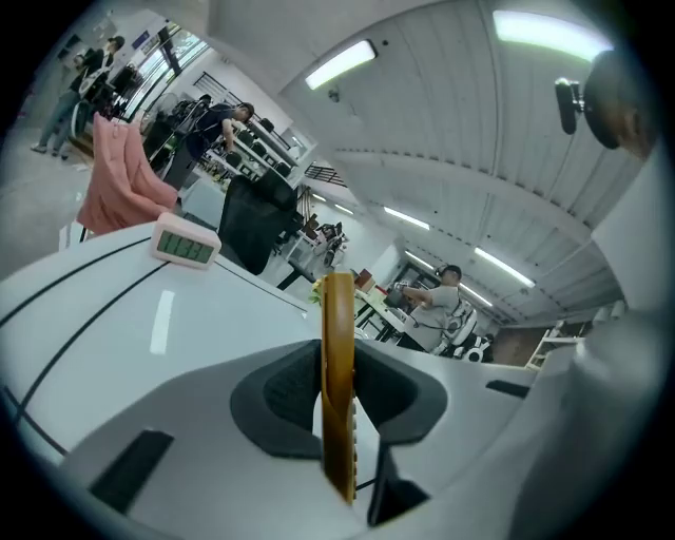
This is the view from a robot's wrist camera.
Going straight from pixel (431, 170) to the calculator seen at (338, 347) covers 2.8 m.
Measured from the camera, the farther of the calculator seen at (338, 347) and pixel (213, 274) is pixel (213, 274).
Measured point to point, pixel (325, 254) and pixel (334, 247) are 0.3 m apart.
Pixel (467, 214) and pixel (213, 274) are 3.5 m apart.
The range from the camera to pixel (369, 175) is 3.5 m.
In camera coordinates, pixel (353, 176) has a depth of 4.0 m.
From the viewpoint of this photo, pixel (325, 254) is 3.9 m away.
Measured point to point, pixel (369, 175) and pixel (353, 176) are 0.7 m apart.
